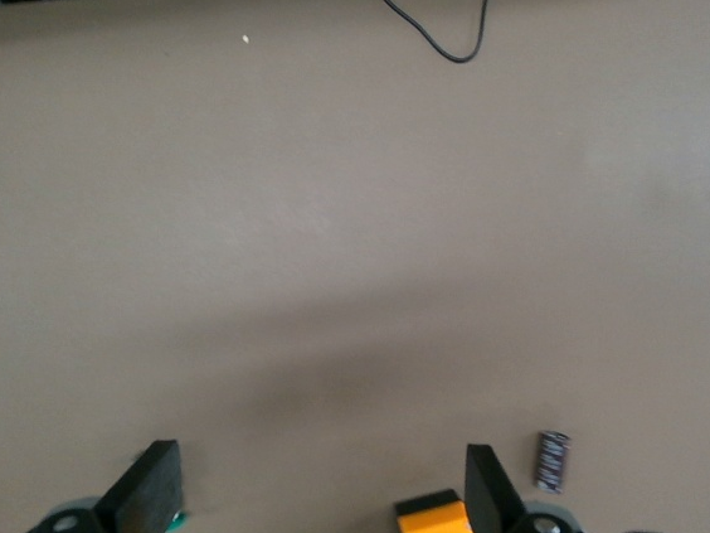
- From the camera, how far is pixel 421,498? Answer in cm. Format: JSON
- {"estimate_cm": 53}
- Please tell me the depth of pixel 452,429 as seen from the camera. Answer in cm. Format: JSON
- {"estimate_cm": 54}
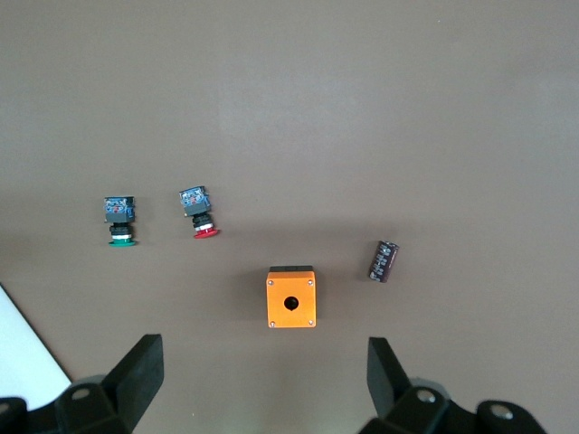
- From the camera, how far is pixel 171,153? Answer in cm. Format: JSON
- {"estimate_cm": 55}
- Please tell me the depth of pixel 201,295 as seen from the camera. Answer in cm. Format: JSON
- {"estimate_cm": 59}
